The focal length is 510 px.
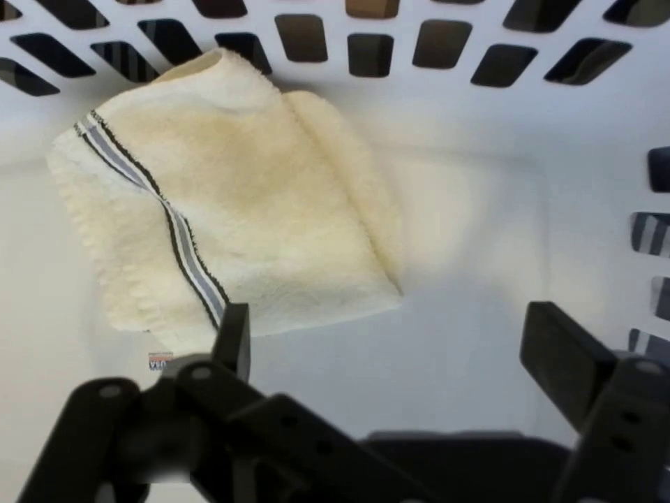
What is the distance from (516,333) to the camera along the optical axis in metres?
0.32

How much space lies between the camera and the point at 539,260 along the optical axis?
31.2cm

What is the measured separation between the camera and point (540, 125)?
29.6 cm

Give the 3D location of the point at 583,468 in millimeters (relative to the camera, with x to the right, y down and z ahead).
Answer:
(37, 33, 80)

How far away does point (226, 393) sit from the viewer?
106mm

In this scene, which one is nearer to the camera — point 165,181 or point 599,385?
point 599,385

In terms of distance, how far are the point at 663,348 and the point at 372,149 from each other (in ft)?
0.60

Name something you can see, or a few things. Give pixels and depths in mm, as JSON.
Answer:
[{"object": "cream towel", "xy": [262, 196], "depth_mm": 278}]

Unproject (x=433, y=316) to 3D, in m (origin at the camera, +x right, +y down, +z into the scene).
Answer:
(0.060, 0.040, 0.320)

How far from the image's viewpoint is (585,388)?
0.13m

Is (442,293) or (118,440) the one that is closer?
(118,440)

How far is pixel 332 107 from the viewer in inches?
11.52

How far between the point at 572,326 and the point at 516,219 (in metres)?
0.18

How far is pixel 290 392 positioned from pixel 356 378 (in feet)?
0.14

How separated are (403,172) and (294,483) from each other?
0.25 meters

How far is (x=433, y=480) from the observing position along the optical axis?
0.09 meters

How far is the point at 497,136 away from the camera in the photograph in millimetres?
303

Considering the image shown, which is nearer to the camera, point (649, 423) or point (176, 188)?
point (649, 423)
